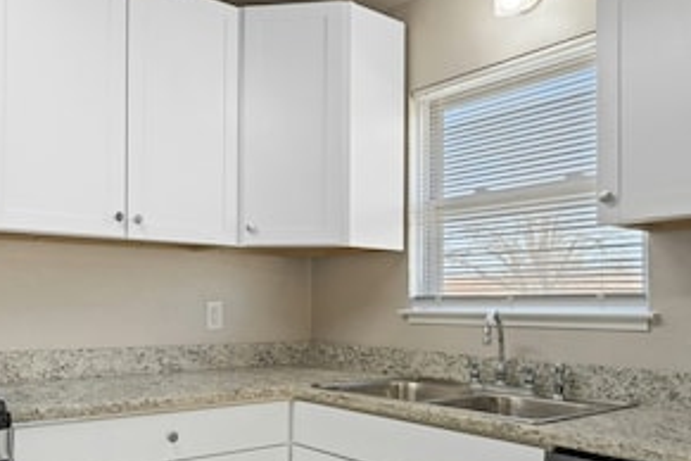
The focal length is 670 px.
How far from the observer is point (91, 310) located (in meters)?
2.39

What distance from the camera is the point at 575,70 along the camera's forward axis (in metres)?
2.38

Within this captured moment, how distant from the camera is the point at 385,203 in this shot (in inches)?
106

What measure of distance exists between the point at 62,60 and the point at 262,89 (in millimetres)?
753

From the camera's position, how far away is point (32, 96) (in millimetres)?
2019

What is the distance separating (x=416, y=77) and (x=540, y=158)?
25.7 inches

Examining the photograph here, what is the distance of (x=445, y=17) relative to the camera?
2.78 m

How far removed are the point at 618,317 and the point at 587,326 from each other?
0.10m

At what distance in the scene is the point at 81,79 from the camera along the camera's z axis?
7.02ft

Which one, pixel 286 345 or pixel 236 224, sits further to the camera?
pixel 286 345

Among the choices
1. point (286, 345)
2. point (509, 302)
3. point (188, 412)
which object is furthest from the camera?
point (286, 345)

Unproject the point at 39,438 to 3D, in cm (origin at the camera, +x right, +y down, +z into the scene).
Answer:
(-81, 55, 164)

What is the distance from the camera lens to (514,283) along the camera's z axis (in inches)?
97.7

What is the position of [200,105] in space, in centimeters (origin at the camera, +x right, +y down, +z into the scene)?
(-54, -44, 246)

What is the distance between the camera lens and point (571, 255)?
2.34 m

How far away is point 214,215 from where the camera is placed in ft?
8.03

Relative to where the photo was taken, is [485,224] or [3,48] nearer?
[3,48]

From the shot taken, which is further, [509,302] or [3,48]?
[509,302]

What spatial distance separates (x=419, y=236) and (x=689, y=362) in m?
1.11

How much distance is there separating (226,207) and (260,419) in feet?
2.66

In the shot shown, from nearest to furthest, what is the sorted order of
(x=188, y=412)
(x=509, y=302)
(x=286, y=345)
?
(x=188, y=412) < (x=509, y=302) < (x=286, y=345)

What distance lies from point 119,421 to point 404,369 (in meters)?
1.24

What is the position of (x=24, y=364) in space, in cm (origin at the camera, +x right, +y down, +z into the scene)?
(-112, 47, 218)
